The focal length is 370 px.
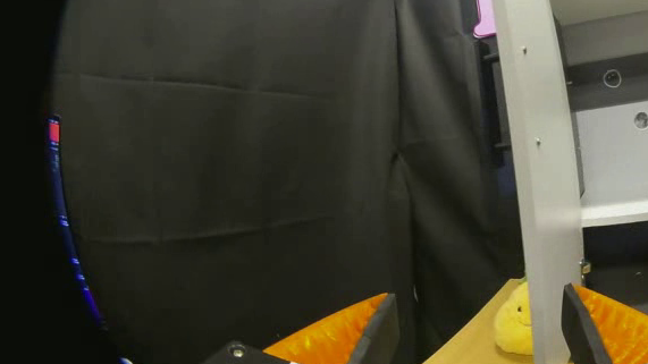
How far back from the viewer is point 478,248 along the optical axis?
873 mm

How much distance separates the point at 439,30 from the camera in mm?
884

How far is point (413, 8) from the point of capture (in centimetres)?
95.0

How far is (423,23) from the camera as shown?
92.3 cm

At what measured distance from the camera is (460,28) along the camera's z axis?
0.833 metres

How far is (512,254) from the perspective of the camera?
803mm
